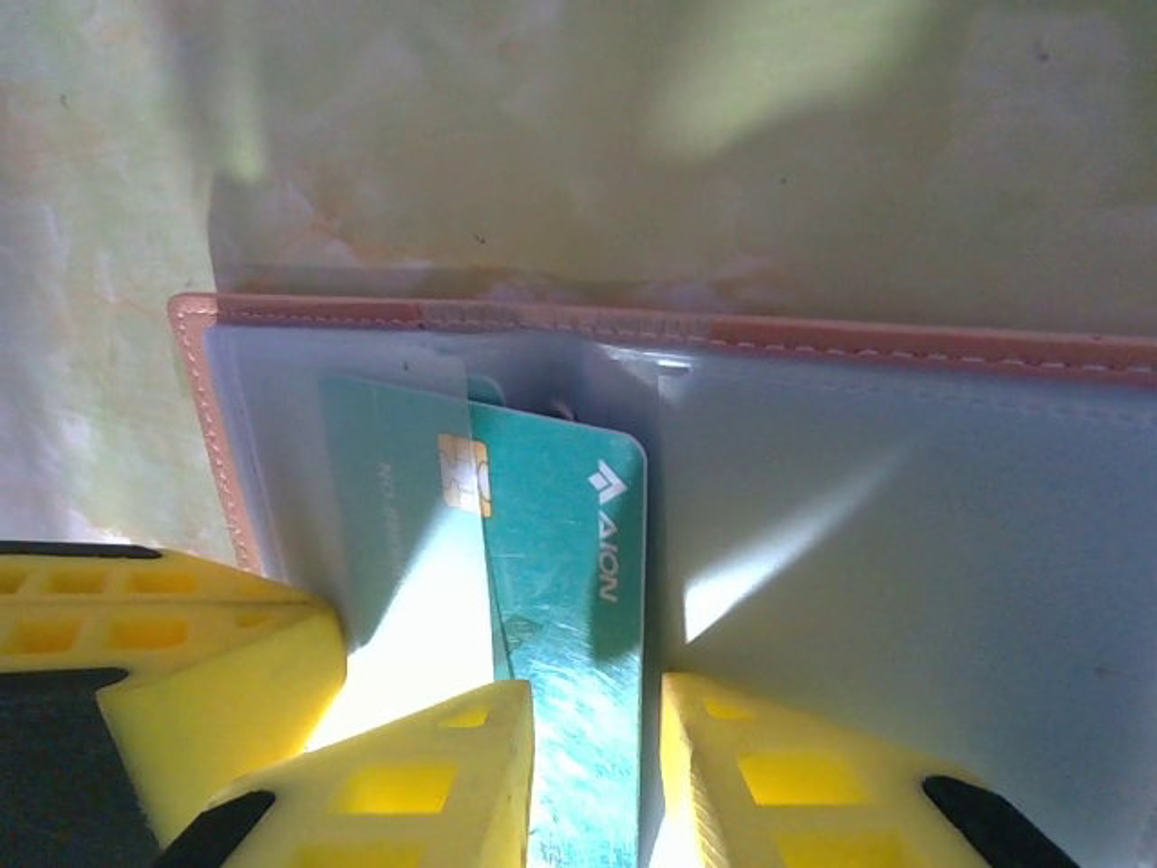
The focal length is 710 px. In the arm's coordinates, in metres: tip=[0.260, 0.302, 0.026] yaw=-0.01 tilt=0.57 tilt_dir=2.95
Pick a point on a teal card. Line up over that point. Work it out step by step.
Teal card: pixel (572, 543)
Going straight down, the gripper lands at: (606, 699)
Offset right in the picture: about -0.003 m
Offset up in the picture: about 0.023 m
Picture right, in the arm's axes = (cos(yaw), sin(yaw)) = (cos(-0.01), sin(-0.01)) = (1.000, -0.010)
Picture up, in the arm's axes = (-sin(yaw), cos(yaw)) = (0.010, 1.000)
Move = offset right * picture right + offset up * picture up = -0.003 * (1.000, -0.010) + 0.023 * (0.010, 1.000) = (-0.003, 0.023) m
New position = tip + move = (0.260, 0.302) + (-0.003, 0.023) = (0.257, 0.325) m
Distance to move = sqrt((-0.003)^2 + 0.023^2) = 0.023 m
Lined up before moving (within 0.02 m)? 0.023 >= 0.02, so no
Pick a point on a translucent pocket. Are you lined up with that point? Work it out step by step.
Translucent pocket: pixel (387, 489)
Going straight down, the gripper lands at: (606, 699)
Offset right in the picture: about -0.035 m
Offset up in the picture: about 0.025 m
Picture right, in the arm's axes = (cos(yaw), sin(yaw)) = (cos(-0.01), sin(-0.01)) = (1.000, -0.010)
Picture up, in the arm's axes = (-sin(yaw), cos(yaw)) = (0.010, 1.000)
Move = offset right * picture right + offset up * picture up = -0.035 * (1.000, -0.010) + 0.025 * (0.010, 1.000) = (-0.035, 0.025) m
New position = tip + move = (0.260, 0.302) + (-0.035, 0.025) = (0.225, 0.327) m
Distance to move = sqrt((-0.035)^2 + 0.025^2) = 0.043 m
Lined up (within 0.02 m)? 0.043 >= 0.02, so no
